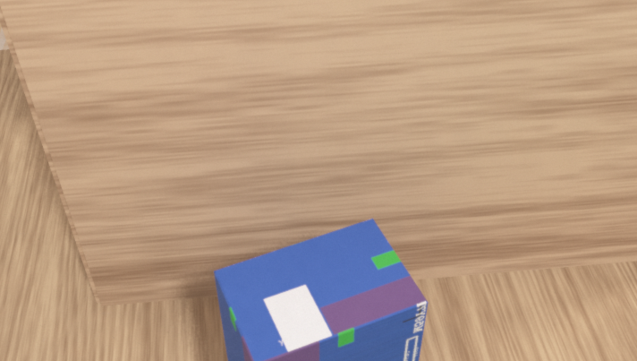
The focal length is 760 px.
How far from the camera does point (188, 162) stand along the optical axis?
0.48 m

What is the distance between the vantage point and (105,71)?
42.9cm

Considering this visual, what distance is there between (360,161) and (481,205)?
0.10 metres

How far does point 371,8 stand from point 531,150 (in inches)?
6.38

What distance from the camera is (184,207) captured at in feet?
1.69

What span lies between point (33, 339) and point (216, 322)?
0.13 metres

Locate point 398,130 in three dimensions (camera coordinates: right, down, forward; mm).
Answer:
(51, -32, 485)

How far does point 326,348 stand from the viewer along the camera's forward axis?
369 mm

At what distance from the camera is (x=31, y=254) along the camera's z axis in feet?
2.02

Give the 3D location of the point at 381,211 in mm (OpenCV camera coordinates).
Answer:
(44, 22, 538)

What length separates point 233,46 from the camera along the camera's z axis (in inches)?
16.80

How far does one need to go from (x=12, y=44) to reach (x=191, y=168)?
0.13 meters

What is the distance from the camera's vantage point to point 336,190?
517mm

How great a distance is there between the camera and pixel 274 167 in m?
0.50

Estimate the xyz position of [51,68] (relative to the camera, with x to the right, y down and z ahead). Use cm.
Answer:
(-15.0, -6.3, 42.4)

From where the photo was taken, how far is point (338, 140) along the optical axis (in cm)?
48.5
